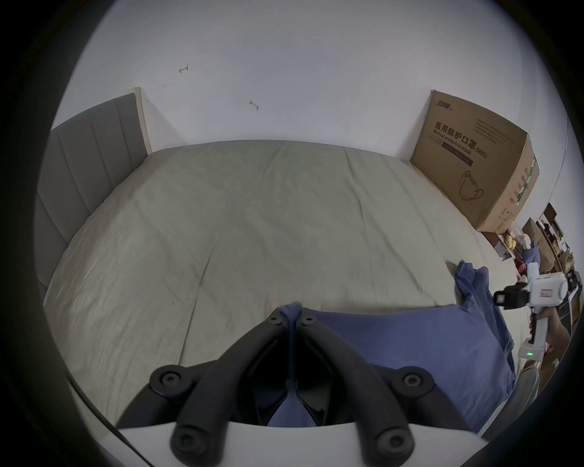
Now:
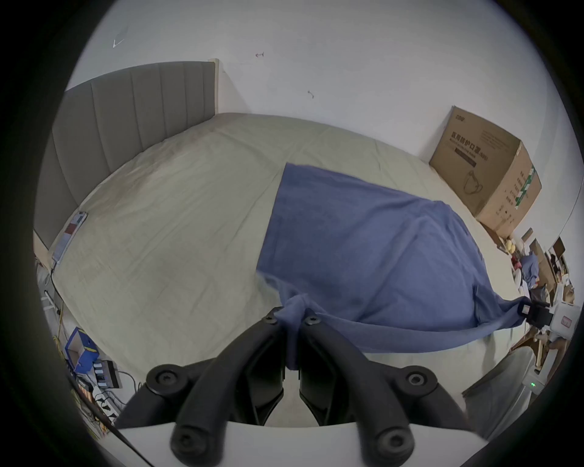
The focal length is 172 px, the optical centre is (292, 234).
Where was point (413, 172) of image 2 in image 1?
[402, 193]
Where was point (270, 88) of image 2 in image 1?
[203, 108]
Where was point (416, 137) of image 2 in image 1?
[393, 135]
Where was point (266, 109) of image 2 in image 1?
[203, 136]
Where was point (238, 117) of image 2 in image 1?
[169, 156]
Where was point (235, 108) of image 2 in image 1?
[169, 142]
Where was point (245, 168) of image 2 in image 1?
[152, 295]
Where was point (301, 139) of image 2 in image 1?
[238, 187]
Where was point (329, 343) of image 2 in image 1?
on the gripper
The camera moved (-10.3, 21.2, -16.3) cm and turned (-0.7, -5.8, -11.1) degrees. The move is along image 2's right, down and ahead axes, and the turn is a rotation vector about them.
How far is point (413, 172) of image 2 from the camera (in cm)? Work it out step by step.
In image 1: (402, 193)
Lens distortion: too large to triangulate
Estimated depth ≈ 61.7 cm
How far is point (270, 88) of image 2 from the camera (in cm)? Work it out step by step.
In image 1: (203, 108)
Lens distortion: too large to triangulate
Estimated depth ≈ 77.5 cm
